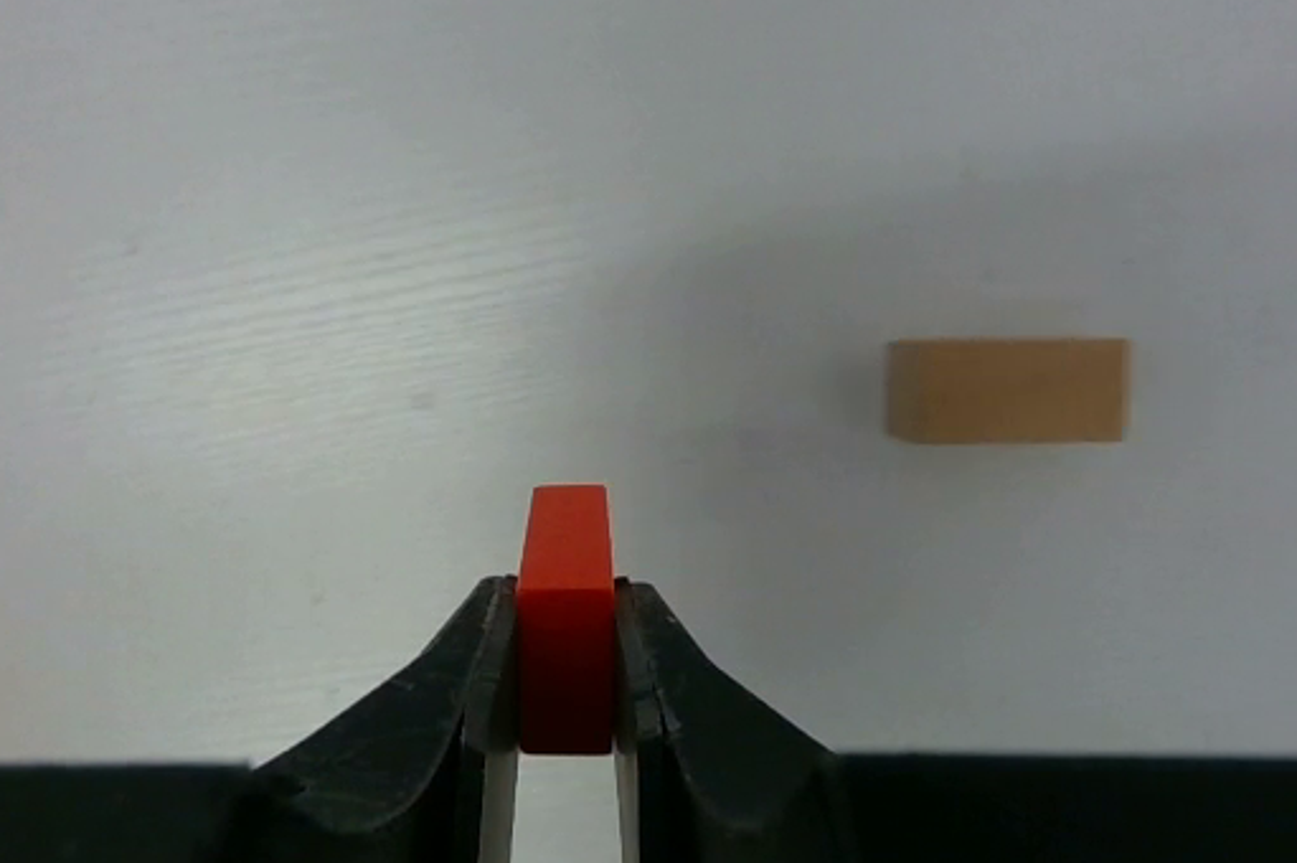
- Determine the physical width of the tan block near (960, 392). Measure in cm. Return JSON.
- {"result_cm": 2.4}
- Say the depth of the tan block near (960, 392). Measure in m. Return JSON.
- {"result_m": 0.233}
